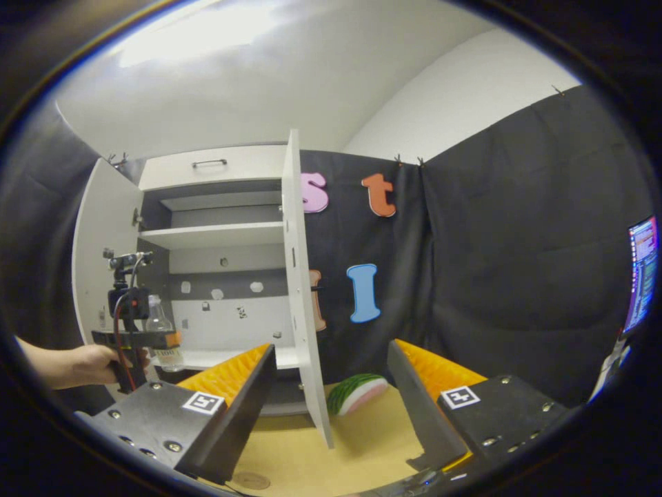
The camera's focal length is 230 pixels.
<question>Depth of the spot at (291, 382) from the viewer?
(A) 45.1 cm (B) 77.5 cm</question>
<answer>B</answer>
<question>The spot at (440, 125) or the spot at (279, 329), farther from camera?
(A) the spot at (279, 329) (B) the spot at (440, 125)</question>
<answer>B</answer>
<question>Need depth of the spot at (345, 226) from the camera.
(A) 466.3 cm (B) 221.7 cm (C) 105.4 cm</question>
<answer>C</answer>
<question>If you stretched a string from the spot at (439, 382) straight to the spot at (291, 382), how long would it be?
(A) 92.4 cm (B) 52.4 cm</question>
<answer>A</answer>
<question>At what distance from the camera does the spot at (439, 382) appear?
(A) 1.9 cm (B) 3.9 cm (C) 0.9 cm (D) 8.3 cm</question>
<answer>D</answer>
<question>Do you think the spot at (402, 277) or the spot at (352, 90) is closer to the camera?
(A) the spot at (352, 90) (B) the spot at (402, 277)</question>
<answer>B</answer>
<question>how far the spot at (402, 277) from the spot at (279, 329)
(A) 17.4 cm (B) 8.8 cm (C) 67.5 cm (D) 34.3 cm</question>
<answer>C</answer>
